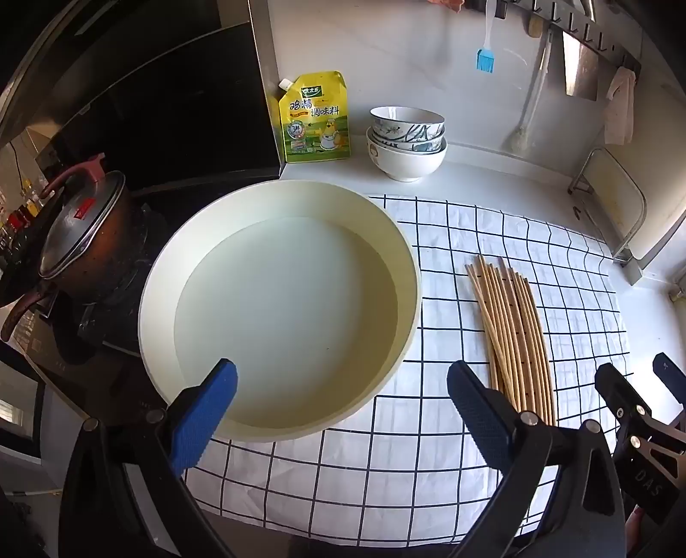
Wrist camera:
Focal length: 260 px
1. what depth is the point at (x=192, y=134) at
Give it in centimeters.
Estimated at 36.8 cm.
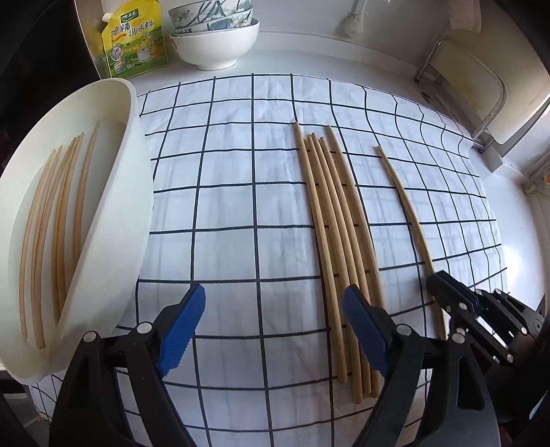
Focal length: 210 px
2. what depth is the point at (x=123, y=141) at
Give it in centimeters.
Estimated at 8.2 cm.
